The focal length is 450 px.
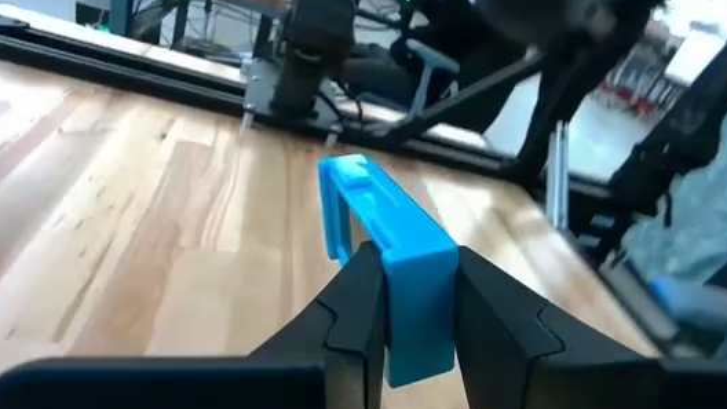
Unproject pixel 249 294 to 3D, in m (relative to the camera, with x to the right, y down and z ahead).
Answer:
(-0.084, 0.066, 0.335)

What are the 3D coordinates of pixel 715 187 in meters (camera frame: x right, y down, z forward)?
(1.760, -0.083, 2.162)

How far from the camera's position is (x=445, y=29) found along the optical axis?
1.633 metres

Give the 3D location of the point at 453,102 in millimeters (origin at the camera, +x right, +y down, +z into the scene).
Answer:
(125, -141, 610)

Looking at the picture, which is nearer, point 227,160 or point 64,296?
point 64,296

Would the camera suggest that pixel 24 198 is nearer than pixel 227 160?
Yes

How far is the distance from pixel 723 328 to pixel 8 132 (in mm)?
1058

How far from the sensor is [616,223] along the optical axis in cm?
77.1

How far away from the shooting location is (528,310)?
0.072 metres

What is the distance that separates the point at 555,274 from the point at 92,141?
0.506 meters

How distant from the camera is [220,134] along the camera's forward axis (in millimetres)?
527

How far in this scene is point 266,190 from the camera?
457 mm

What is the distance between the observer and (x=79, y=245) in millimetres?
318

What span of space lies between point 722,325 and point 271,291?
83.0 cm

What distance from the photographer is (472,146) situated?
2.401 feet

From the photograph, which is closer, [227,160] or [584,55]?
[227,160]

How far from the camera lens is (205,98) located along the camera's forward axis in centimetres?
56.1

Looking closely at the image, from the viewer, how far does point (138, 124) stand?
0.483 m

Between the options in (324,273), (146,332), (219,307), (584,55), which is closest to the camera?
(146,332)

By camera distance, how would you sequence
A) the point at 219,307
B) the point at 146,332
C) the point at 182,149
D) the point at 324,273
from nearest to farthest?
the point at 146,332
the point at 219,307
the point at 324,273
the point at 182,149

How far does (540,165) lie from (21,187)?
2.090ft

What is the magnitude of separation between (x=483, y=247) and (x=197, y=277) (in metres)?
0.313

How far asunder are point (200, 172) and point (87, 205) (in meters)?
0.111
